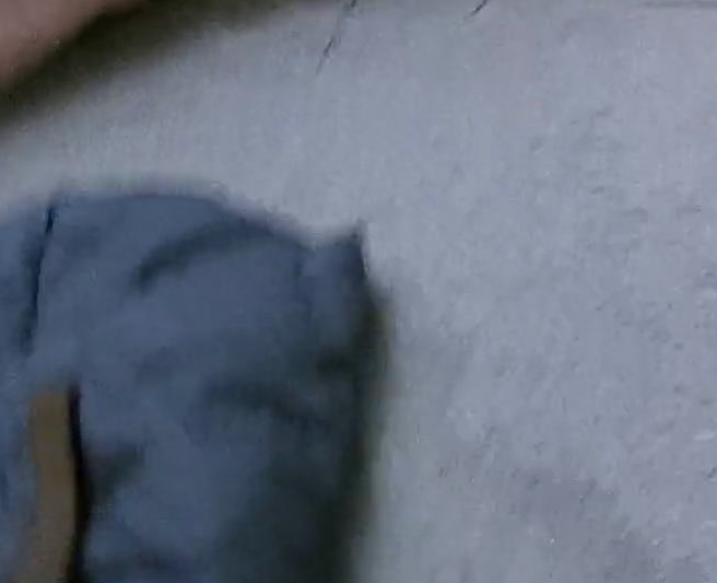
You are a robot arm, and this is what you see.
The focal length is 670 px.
What depth would a depth sensor at the camera report for the spot at x=446, y=120? In centimeters, please.
=> 26.9 cm from the camera.
Compute the depth of the spot at x=498, y=177 in camera coordinates. In centimeters, please.
=> About 23.4 cm.
Is the spot at x=633, y=417 further back in the scene than the spot at x=275, y=45?
=> no
What is the depth value of the spot at x=589, y=130? In centimeters, please.
=> Around 24.8 cm.
Estimate the camera's range to the spot at x=694, y=230. In centimeters, please.
=> Approximately 20.1 cm.
Can you measure the spot at x=275, y=45 to the spot at x=633, y=417? In centimeters, please.
=> About 28.9 cm, straight-line.
What is the true 3D distance from the spot at x=446, y=120 to the spot at x=694, y=230? In centimeters, please.
=> It comes to 10.9 cm.
If you measured straight from the spot at x=589, y=130 to the spot at x=347, y=294 with a ruler, what would you get? In centimeters, please.
=> Around 13.6 cm.
